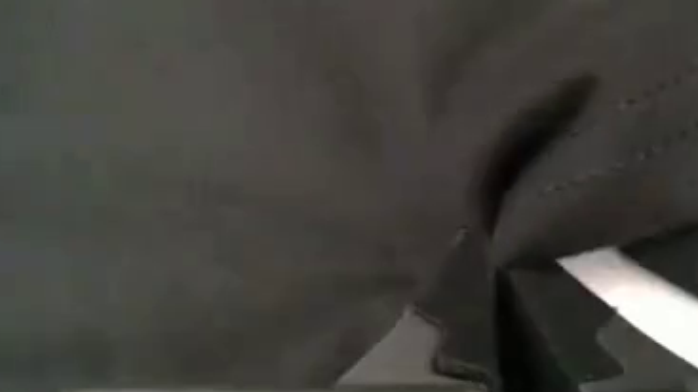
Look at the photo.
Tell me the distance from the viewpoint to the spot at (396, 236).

13.2 cm

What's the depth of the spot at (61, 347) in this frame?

17.4 cm

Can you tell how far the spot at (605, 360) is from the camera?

6.1 cm

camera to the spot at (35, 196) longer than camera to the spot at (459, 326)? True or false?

True

